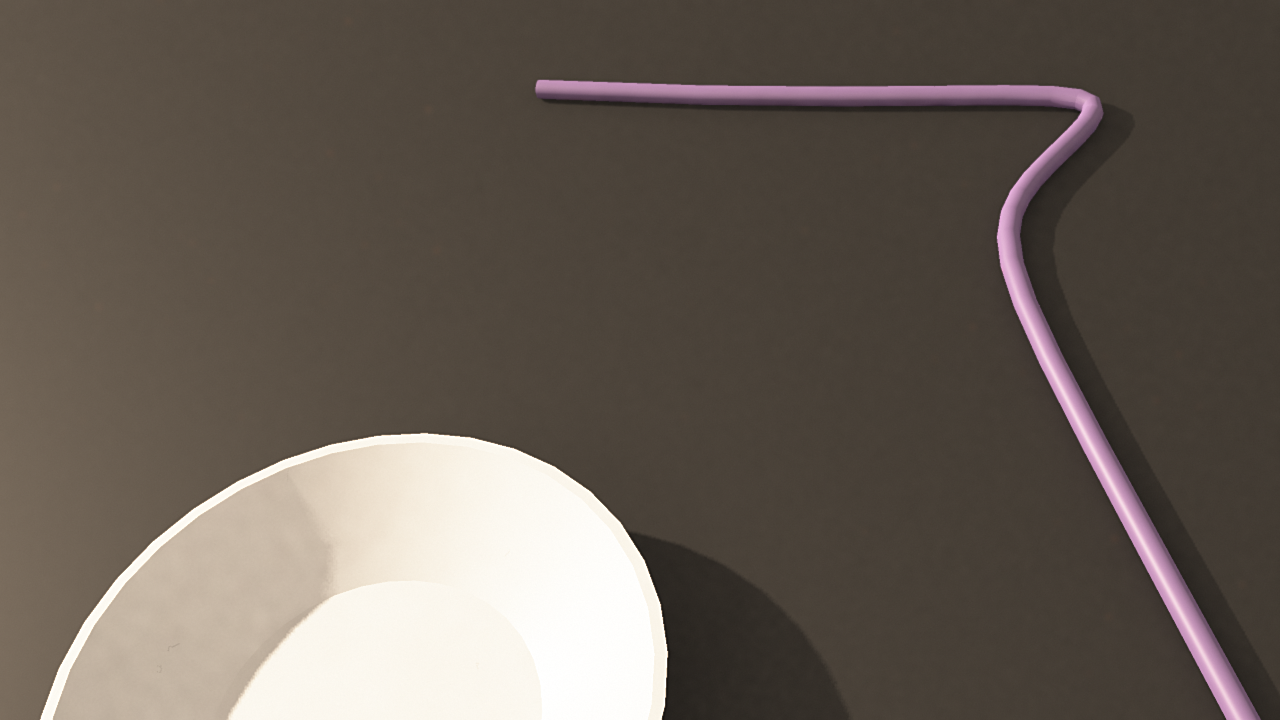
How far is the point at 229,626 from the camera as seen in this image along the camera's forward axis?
364 millimetres

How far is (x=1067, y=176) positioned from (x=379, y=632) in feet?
0.814

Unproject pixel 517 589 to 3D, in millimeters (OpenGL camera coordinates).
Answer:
(-31, -58, -359)

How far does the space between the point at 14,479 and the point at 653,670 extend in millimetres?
217

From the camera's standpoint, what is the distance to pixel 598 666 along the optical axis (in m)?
0.334

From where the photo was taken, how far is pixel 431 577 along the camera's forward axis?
1.211 ft

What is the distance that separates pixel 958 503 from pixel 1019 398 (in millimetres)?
39

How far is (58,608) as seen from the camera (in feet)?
1.268

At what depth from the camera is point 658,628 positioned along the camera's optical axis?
1.069 feet

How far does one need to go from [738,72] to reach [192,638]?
10.50 inches

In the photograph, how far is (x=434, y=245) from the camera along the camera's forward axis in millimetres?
463

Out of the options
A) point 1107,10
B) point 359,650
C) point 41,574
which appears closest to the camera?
point 359,650

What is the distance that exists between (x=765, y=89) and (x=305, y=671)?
0.805 ft

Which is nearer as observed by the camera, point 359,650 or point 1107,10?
point 359,650

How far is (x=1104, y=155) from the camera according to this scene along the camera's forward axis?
1.457 feet

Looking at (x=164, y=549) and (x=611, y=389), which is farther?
(x=611, y=389)

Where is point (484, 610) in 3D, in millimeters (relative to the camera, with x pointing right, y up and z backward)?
(-39, -64, -361)

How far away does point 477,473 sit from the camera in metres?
0.369

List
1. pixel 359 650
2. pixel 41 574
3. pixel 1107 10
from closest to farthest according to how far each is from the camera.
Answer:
pixel 359 650 → pixel 41 574 → pixel 1107 10

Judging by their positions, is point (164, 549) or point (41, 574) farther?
point (41, 574)

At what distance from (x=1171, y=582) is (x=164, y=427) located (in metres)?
0.285

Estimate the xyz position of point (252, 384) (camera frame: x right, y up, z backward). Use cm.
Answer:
(-11.8, -0.7, -43.3)

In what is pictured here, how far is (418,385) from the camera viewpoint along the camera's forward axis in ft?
1.385
